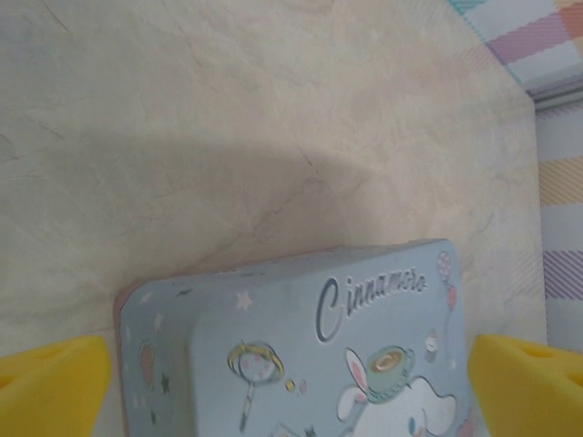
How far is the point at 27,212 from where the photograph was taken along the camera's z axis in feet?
0.447

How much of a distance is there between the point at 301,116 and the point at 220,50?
0.067m

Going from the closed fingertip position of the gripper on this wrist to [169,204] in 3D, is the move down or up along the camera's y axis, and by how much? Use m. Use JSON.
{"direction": "up", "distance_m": 0.043}

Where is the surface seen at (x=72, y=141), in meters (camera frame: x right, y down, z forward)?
(-0.090, -0.033, 0.148)

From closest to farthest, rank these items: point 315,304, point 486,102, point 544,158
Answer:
point 315,304 < point 486,102 < point 544,158

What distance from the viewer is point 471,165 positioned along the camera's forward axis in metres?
0.436

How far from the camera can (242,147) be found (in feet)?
0.679

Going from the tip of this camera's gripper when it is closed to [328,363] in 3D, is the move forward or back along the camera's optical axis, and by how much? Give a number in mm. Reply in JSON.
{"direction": "forward", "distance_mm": 39}

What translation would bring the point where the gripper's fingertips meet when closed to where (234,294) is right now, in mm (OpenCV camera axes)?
(-16, -13, 15)

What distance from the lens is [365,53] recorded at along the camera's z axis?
29.9cm

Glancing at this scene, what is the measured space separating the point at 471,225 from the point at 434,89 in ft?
0.537

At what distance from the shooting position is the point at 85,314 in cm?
14.7

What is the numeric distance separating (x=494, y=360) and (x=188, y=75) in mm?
181

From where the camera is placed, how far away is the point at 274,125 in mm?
225

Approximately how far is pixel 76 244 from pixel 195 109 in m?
0.089

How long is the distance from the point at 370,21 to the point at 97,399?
33.1 centimetres

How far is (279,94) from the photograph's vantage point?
229 millimetres

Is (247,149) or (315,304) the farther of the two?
(247,149)

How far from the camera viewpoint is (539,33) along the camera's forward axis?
0.517 m

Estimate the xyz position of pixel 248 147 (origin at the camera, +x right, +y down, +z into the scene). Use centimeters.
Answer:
(-2.2, -4.2, 21.0)

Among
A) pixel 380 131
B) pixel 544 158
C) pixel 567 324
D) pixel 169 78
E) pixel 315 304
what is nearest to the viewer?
pixel 315 304

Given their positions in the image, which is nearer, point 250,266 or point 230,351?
point 230,351

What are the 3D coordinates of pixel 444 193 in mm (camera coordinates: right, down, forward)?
(169, -28, 379)

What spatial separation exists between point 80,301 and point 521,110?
70.6 cm

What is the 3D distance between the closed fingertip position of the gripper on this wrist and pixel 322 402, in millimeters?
49

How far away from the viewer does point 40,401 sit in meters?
0.069

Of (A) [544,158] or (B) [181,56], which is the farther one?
(A) [544,158]
